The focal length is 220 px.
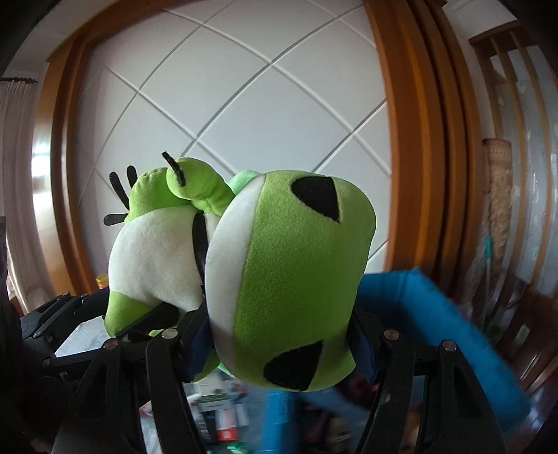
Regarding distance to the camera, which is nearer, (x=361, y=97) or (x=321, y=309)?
(x=321, y=309)

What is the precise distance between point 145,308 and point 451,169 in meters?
0.956

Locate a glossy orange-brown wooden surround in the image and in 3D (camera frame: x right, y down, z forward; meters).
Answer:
[419, 157], at (0.511, -0.287, 0.621)

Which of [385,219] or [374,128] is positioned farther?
[385,219]

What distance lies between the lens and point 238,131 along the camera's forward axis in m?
0.708

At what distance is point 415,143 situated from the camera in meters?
0.606

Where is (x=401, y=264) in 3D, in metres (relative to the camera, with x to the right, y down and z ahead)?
(0.481, 0.112, 0.740)

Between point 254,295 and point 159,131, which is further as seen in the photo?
point 159,131

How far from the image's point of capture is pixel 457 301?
29.96 inches

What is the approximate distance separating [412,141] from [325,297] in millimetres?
789

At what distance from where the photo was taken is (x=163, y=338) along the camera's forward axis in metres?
0.067

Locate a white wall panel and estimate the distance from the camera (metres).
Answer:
[244,115], 0.691 metres

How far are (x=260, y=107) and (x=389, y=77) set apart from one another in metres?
0.501

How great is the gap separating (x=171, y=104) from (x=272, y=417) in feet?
3.247

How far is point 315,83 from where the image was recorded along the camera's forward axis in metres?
0.653

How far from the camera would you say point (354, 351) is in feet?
0.265

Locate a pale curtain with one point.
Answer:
(14,196)

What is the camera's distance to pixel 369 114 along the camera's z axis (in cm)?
68.5

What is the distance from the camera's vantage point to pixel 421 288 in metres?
0.494

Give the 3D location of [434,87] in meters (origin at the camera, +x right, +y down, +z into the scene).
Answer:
(0.582, -0.557, 0.493)
